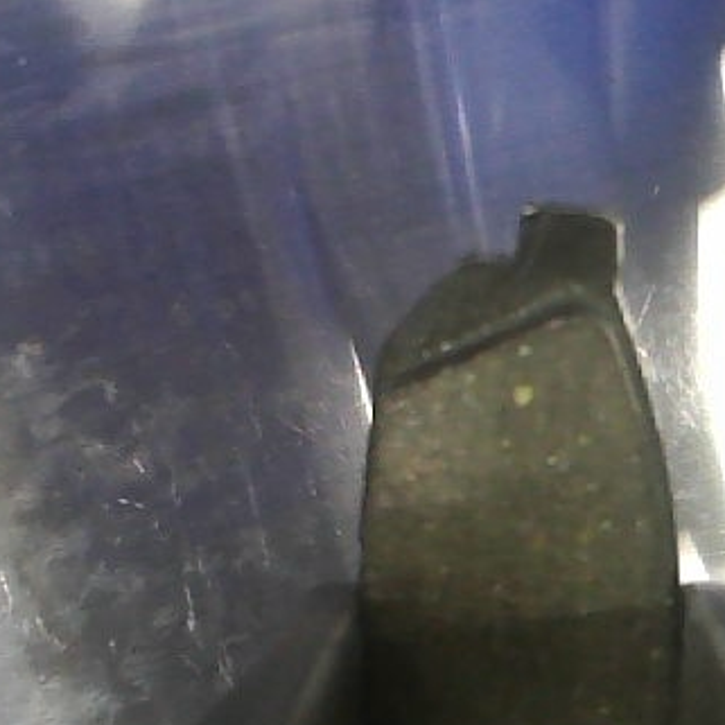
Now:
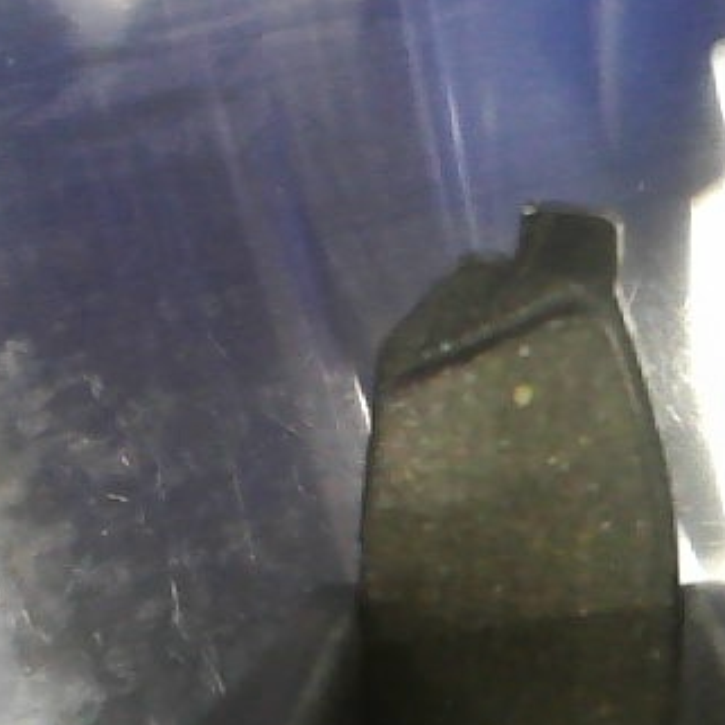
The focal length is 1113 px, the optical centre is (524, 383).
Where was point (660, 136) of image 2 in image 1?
[671, 138]
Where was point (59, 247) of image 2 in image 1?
[71, 249]
